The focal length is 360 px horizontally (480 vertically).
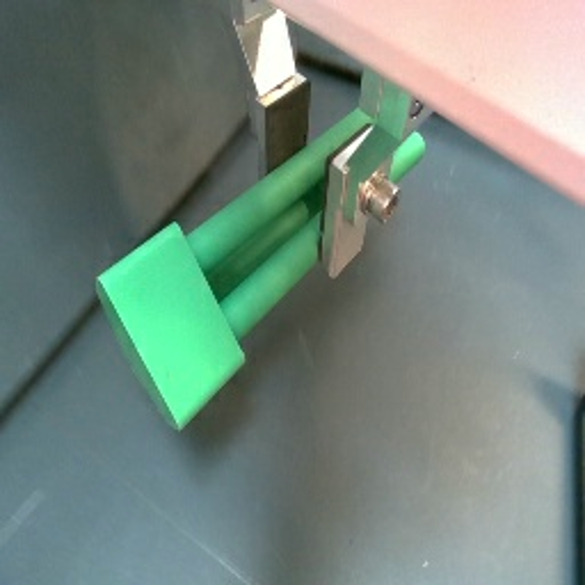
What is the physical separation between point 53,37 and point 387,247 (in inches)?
7.02

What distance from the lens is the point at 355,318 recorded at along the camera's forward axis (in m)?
0.172

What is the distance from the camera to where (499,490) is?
136 mm

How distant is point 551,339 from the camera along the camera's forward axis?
16.9 cm

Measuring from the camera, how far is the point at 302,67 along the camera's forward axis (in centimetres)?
28.4

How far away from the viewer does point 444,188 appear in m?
0.220

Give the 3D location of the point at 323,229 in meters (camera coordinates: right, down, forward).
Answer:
(0.015, -0.019, 0.142)

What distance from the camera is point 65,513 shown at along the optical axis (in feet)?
0.423

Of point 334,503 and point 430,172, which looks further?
point 430,172

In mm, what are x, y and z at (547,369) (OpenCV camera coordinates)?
(119, 25, 161)

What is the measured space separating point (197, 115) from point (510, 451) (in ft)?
0.666

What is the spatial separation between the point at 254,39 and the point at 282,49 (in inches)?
0.49

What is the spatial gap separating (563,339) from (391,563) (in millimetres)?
119

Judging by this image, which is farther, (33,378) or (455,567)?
(33,378)

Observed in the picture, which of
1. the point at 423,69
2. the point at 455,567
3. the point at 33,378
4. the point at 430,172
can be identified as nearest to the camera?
the point at 423,69

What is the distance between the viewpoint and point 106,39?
17.8cm

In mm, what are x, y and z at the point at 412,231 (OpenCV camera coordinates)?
(72, -27, 202)

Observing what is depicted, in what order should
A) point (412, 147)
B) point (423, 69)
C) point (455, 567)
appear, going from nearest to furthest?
point (423, 69) < point (455, 567) < point (412, 147)

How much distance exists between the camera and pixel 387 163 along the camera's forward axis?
0.402ft

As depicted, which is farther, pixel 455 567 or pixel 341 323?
pixel 341 323

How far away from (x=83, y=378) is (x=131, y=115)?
10.1cm

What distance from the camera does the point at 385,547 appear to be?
126mm
